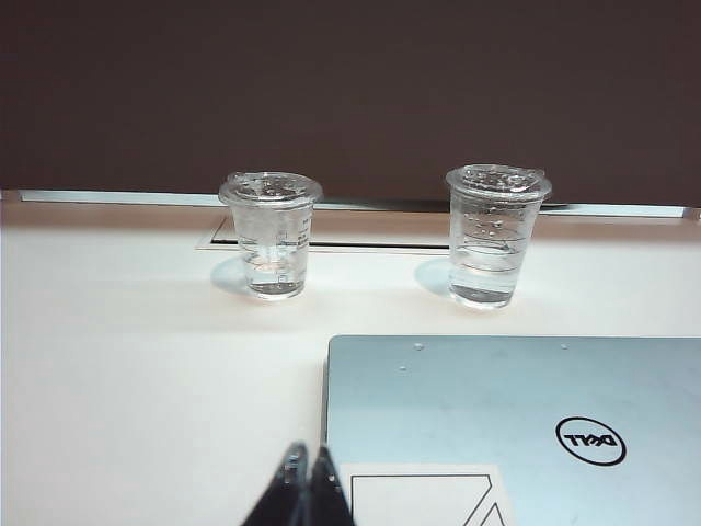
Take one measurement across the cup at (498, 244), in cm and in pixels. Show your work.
Real size ≈ 13.9 cm
Edges: (498, 166), (498, 307)
Apparent size = 307 - 166 = 141 px
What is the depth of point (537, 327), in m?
0.46
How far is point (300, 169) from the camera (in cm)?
69.7
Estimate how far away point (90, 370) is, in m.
0.39
